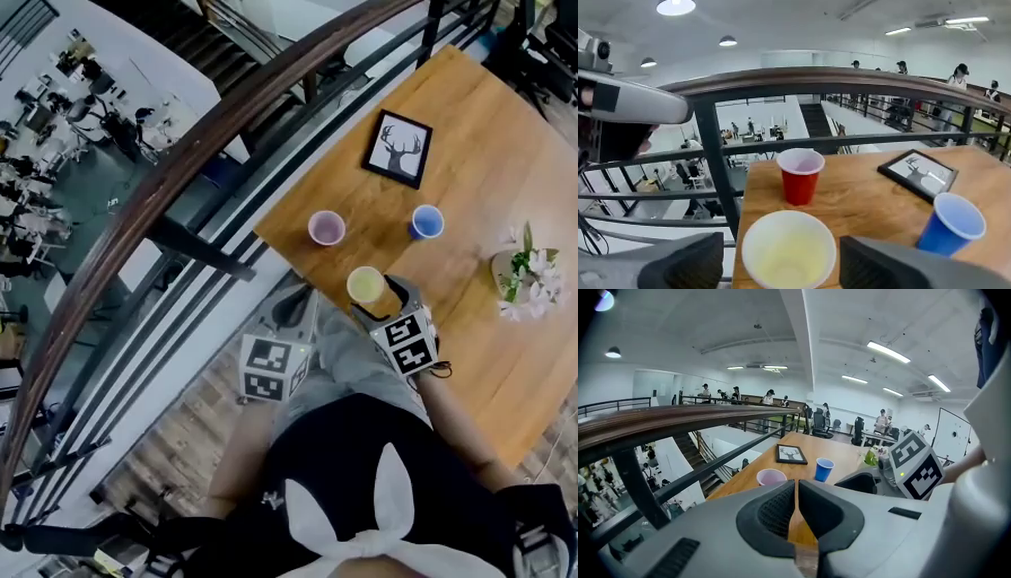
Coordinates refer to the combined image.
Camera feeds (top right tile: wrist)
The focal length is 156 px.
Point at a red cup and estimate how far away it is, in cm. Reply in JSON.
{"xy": [799, 175], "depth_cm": 21.7}
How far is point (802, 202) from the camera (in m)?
0.25
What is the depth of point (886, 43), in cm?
454.1
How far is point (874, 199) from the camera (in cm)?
25.6
